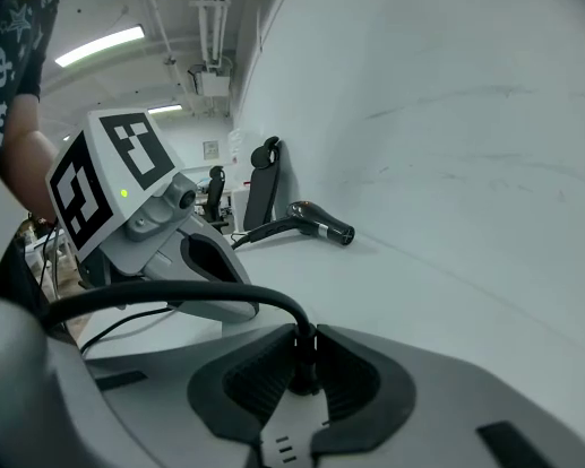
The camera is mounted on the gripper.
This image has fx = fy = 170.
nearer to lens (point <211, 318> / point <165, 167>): point <165, 167>
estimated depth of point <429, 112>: 21.5 cm
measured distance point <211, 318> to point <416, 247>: 36.1 cm
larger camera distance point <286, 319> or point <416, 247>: point <416, 247>
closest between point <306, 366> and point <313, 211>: point <306, 366>
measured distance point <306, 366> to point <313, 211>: 36.5 cm
